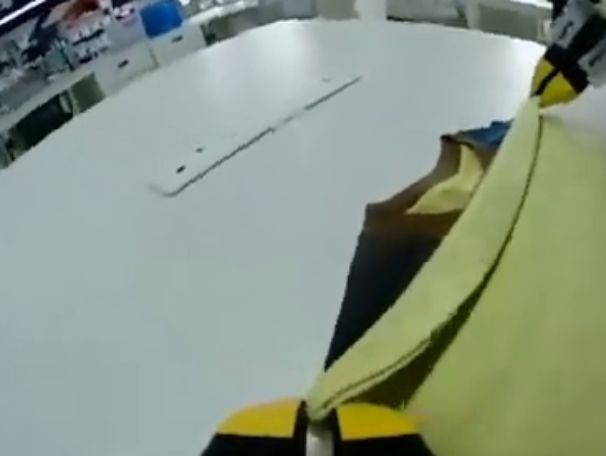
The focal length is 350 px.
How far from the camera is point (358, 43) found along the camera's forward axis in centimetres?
59.6

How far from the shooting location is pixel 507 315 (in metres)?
0.147

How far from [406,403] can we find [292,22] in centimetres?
108.6

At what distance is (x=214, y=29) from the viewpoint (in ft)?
9.283

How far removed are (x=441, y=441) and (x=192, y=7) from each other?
5.690 metres

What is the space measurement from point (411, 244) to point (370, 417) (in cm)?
12.2

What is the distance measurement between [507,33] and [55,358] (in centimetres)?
264.2

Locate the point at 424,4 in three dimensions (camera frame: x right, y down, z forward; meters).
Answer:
(1.676, -3.203, 3.995)

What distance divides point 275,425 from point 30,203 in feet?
1.568

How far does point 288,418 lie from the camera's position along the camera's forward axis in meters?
0.093

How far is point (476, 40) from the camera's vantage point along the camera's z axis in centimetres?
56.5

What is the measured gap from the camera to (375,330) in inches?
5.55

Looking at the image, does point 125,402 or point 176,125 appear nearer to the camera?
point 125,402

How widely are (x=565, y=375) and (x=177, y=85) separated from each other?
0.691 m

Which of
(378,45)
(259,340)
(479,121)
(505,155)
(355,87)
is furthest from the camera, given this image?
(378,45)

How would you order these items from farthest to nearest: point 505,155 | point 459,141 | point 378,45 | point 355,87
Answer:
1. point 378,45
2. point 355,87
3. point 459,141
4. point 505,155

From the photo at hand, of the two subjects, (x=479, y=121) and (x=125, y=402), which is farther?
(x=479, y=121)

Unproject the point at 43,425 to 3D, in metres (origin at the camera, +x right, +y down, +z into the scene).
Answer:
(-0.158, 0.114, 0.141)

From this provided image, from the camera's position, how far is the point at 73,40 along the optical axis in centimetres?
419.9

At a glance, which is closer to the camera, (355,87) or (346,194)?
(346,194)

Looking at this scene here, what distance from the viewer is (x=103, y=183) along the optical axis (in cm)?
35.2

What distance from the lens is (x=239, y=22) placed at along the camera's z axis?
2.686m

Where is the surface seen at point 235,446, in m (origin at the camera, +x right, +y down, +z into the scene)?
(-0.018, 0.057, 0.078)
